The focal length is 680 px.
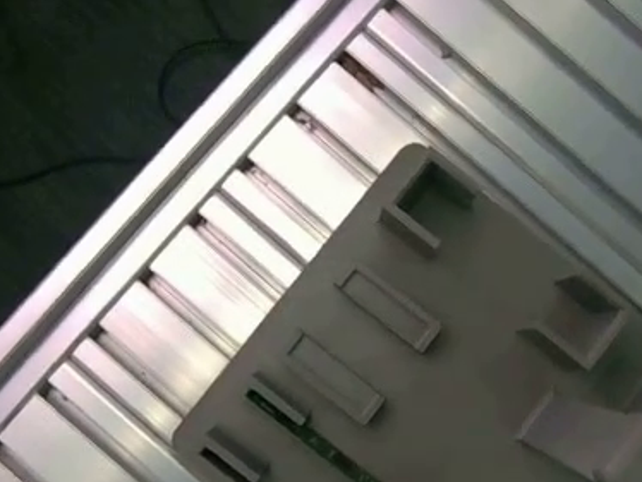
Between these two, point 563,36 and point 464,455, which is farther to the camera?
point 563,36

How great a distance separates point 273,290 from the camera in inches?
14.44

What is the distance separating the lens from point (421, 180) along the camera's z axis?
0.341m

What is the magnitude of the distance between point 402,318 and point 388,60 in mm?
143

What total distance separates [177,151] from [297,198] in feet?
0.227

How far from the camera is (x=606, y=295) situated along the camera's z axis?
313 mm

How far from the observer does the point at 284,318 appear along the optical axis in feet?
1.168

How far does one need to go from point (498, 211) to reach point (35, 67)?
1119 millimetres

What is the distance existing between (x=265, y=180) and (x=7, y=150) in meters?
1.014

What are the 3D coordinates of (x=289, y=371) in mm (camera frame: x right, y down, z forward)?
(-16, 68, 350)

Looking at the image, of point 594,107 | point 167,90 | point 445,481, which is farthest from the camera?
point 167,90

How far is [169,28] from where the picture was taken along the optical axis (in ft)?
4.139

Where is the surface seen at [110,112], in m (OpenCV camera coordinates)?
(-0.363, -0.221, 1.245)

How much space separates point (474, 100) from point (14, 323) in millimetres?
274

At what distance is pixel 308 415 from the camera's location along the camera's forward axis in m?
0.344

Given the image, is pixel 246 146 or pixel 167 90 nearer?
pixel 246 146

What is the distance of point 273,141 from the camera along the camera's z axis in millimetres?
378

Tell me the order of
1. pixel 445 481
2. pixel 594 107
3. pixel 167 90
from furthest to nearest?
pixel 167 90, pixel 594 107, pixel 445 481

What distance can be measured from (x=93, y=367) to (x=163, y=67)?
0.970m

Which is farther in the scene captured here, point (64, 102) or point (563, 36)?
point (64, 102)

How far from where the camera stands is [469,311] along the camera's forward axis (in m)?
0.351

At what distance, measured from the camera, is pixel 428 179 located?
1.152ft

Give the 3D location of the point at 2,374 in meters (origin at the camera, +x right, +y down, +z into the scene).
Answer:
(-0.169, 0.072, 0.371)
